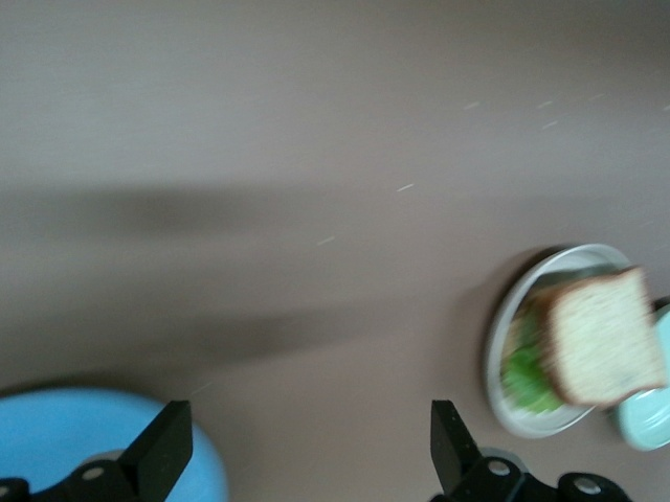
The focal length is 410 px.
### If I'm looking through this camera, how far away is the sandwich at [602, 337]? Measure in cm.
approximately 36.5cm

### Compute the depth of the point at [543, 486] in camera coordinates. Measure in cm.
approximately 10.3cm

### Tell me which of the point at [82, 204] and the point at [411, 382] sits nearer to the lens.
the point at [82, 204]

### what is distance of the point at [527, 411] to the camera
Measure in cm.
approximately 39.8cm

